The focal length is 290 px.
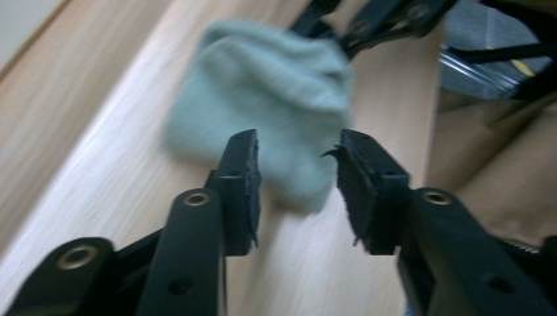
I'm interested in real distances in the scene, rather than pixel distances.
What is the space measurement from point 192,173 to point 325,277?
80 mm

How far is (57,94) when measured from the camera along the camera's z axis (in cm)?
13.2

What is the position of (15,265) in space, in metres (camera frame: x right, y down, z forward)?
(-0.100, 0.041, 0.108)

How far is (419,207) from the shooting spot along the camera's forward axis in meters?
0.07

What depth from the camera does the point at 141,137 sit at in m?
0.14

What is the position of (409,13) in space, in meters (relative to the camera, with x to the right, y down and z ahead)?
(0.051, -0.056, 0.110)

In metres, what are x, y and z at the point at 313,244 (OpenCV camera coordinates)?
(0.017, 0.042, 0.138)

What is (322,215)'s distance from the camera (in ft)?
0.47

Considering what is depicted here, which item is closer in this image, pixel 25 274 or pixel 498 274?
pixel 498 274

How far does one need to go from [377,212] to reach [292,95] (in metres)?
0.06

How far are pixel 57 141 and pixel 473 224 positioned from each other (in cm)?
15.6

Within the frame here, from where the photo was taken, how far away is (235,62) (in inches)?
4.87

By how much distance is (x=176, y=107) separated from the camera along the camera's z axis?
0.13 m

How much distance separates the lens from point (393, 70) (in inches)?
7.33

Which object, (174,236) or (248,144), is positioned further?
(248,144)

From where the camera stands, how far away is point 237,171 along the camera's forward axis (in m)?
0.08

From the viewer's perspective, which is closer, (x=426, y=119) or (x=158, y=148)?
(x=158, y=148)

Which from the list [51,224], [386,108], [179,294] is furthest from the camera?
[386,108]

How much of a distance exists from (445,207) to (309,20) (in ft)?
0.32

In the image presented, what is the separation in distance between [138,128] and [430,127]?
0.17m

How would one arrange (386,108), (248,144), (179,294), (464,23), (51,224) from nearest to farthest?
(179,294) < (248,144) < (51,224) < (386,108) < (464,23)

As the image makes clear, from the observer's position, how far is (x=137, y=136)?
0.14 metres

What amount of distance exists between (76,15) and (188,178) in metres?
0.11
